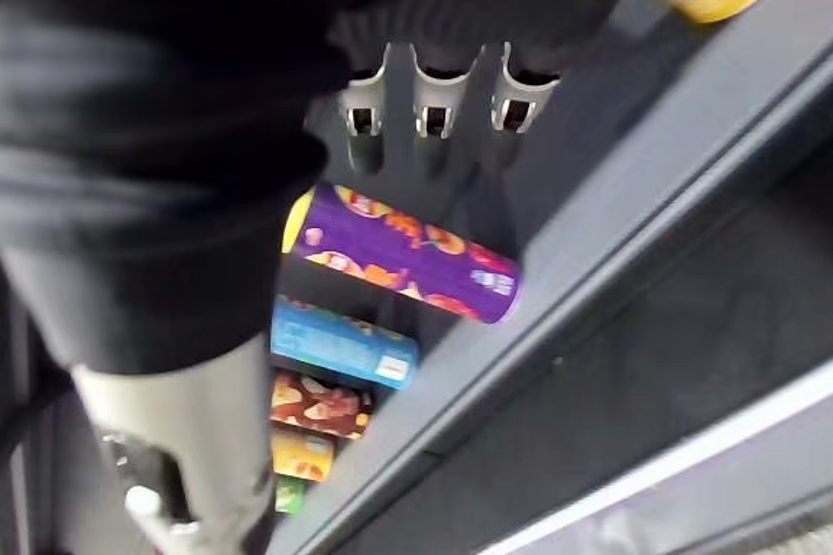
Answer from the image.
1. How wide should I open the fingers to get around the purple can?
Approximately 60 millimetres.
